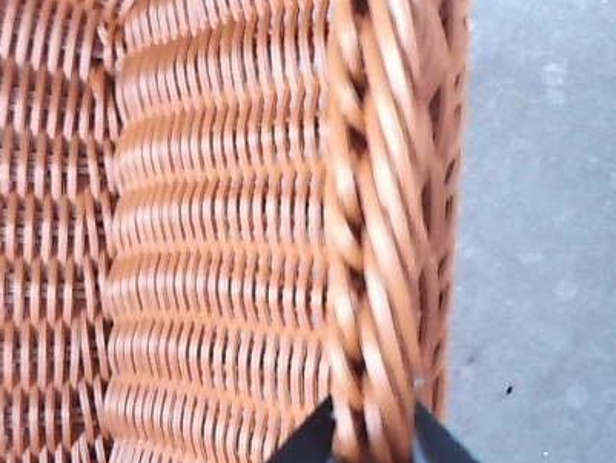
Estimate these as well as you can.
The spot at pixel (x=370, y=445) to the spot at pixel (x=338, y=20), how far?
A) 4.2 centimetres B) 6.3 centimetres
B) 6.3 centimetres
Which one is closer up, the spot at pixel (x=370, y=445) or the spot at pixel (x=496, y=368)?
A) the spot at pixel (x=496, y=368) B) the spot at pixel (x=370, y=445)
B) the spot at pixel (x=370, y=445)
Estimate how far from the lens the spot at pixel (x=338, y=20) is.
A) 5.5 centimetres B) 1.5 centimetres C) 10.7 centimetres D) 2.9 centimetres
C) 10.7 centimetres
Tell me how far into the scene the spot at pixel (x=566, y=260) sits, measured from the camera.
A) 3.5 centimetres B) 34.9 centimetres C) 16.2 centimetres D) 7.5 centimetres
B) 34.9 centimetres
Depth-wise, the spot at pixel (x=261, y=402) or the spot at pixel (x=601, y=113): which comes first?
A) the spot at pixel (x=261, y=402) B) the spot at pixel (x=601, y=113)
A) the spot at pixel (x=261, y=402)
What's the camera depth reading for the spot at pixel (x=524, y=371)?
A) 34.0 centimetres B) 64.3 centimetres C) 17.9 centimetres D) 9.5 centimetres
A) 34.0 centimetres
